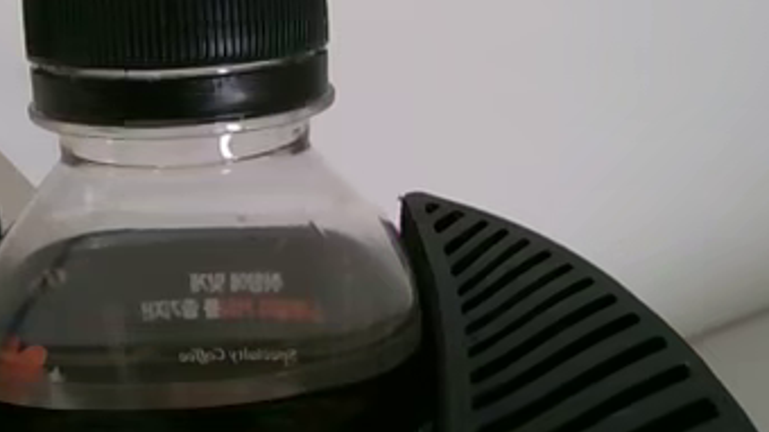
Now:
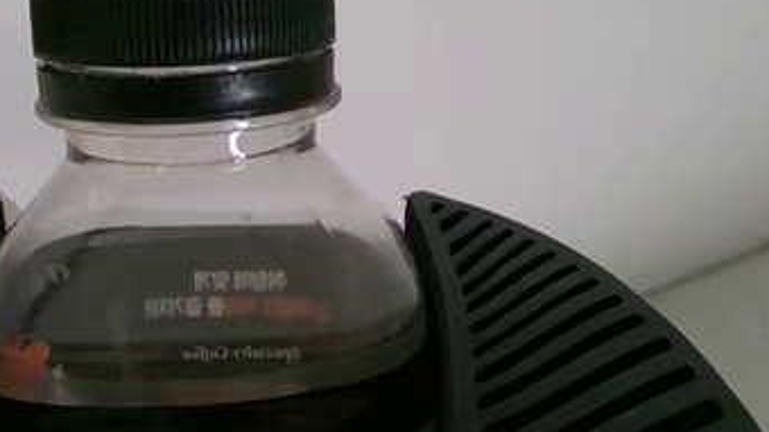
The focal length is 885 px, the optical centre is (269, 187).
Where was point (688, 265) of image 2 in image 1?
[738, 306]
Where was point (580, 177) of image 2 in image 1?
[629, 212]
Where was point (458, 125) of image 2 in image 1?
[508, 156]
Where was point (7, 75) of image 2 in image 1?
hidden
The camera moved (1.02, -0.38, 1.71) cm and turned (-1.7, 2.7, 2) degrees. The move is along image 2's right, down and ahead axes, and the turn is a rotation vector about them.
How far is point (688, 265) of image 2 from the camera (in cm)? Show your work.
In image 1: (738, 306)
Lens distortion: small
Without the rotation = (738, 306) rotated by (1.7, -2.7, -2) degrees = (688, 262)
Parallax in y = 262 − 265 = -3 px, too small to triangulate
Depth ≈ 150.9 cm
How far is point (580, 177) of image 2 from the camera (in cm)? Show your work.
In image 1: (629, 212)
Lens distortion: small
Without the rotation = (629, 212) rotated by (1.7, -2.7, -2) degrees = (581, 174)
Parallax in y = 174 − 177 = -3 px, too small to triangulate
Depth ≈ 114.9 cm
